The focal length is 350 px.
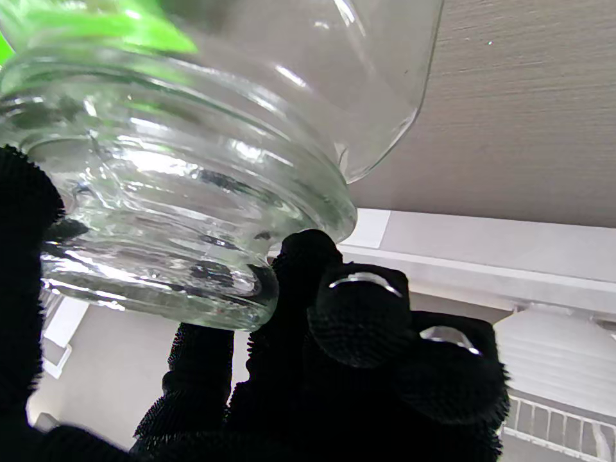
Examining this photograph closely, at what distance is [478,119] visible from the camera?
0.916 ft

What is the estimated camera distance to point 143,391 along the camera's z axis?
0.439 meters

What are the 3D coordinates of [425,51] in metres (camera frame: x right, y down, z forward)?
(0.067, -0.105, 0.222)

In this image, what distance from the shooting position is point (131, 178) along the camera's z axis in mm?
89

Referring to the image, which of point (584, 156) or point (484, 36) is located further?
point (584, 156)

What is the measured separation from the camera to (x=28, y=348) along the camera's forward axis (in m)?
0.051

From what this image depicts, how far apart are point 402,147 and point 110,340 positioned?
48.8 cm

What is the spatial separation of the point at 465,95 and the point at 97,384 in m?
0.561

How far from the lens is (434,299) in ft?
1.318

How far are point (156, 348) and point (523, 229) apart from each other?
0.475 meters

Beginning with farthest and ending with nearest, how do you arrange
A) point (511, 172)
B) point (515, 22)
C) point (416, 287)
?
point (416, 287)
point (511, 172)
point (515, 22)

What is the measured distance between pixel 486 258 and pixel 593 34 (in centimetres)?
25.0

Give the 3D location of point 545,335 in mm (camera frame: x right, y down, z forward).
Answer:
(216, 97, 351)

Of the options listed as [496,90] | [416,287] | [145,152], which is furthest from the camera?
[416,287]

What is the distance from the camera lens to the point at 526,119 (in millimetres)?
266

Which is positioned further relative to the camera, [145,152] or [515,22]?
[515,22]

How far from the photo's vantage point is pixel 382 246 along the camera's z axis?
454mm

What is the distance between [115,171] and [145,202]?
11mm

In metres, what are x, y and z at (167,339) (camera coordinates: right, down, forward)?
(-0.198, 0.153, 0.465)

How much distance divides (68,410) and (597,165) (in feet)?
2.196

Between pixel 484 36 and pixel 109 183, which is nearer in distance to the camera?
pixel 109 183

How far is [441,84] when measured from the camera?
0.253 metres

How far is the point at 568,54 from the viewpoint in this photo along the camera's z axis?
0.691 feet
